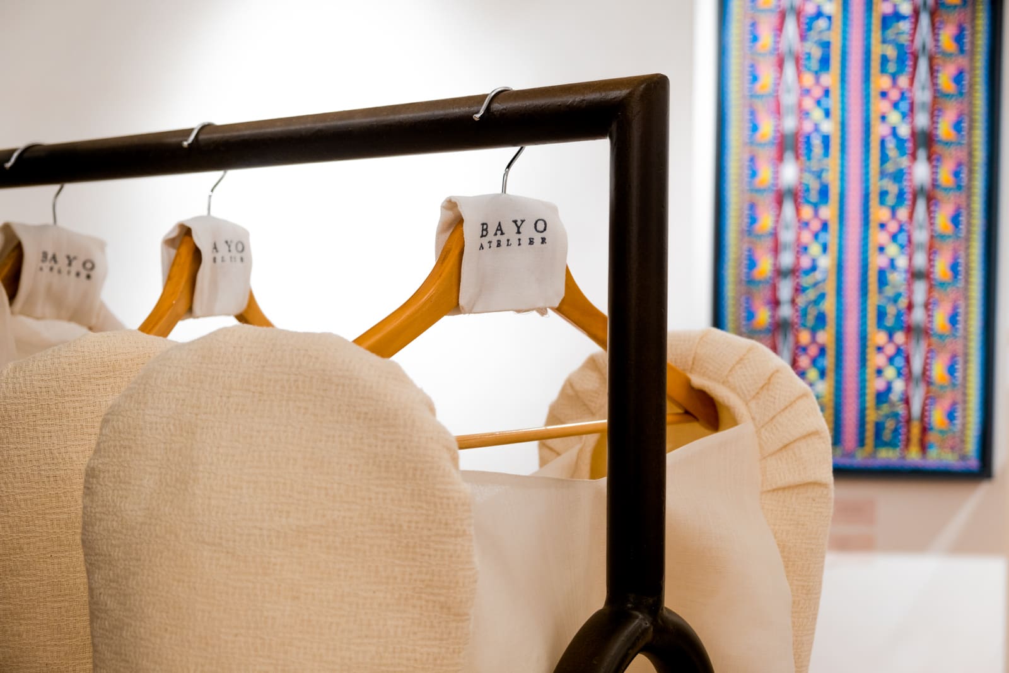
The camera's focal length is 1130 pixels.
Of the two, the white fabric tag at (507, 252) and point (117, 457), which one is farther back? Probably the white fabric tag at (507, 252).
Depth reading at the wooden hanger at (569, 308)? Estimated at 105.7 centimetres.
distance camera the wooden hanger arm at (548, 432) Approximately 112.6 centimetres.
